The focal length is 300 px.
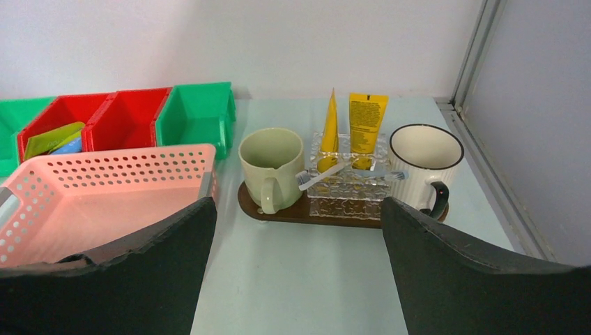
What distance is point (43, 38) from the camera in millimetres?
674

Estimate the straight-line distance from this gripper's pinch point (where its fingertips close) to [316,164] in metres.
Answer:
0.238

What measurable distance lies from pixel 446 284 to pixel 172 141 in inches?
21.95

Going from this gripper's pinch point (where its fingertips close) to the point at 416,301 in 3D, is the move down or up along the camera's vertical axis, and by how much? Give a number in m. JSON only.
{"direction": "down", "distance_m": 0.030}

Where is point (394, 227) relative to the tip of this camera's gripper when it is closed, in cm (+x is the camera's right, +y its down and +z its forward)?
(4.2, 0.8, -2.1)

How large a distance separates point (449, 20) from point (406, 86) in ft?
0.510

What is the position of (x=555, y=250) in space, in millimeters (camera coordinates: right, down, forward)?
(364, 116, 420)

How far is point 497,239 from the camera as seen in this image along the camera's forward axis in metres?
0.406

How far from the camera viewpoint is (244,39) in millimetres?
654

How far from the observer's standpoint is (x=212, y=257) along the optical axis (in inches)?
16.05

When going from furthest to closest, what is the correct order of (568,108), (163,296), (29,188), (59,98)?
1. (59,98)
2. (29,188)
3. (568,108)
4. (163,296)

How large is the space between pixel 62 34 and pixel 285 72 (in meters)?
0.506

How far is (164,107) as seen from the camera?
55.3cm

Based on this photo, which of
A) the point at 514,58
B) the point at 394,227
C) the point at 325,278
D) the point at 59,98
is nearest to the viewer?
the point at 394,227

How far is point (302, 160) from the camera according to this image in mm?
395

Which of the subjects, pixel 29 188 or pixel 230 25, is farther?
pixel 230 25

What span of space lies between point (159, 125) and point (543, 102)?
0.616 metres

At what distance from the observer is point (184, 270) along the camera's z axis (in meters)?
0.109

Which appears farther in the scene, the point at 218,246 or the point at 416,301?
the point at 218,246

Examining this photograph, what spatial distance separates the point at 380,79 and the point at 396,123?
0.144 metres

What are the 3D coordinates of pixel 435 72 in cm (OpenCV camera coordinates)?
(31.4, -21.9, 68.1)

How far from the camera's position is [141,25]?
2.114 feet

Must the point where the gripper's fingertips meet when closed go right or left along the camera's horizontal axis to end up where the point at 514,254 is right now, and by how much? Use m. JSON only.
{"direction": "right", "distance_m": 0.059}

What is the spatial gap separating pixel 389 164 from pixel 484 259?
30.4cm

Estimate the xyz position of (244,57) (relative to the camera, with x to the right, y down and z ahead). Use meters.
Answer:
(-0.120, -0.253, 0.681)

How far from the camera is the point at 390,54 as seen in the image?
0.657 m

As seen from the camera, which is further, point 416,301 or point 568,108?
point 568,108
